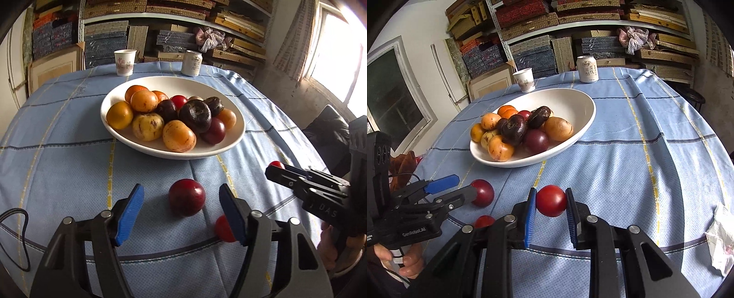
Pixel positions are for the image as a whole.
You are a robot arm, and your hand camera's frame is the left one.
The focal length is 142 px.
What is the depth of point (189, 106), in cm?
17.7
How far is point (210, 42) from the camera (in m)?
0.963
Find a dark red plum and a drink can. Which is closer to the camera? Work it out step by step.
Dark red plum: at (187, 197), depth ≈ 12.7 cm
Drink can: at (192, 63), depth ≈ 40.1 cm
Compare the depths: 12.7 < 40.1
Closer to the camera: dark red plum
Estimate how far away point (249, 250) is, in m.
0.047
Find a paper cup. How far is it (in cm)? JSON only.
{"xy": [125, 62], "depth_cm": 33.9}
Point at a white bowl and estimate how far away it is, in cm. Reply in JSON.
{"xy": [238, 128], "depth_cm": 22.3}
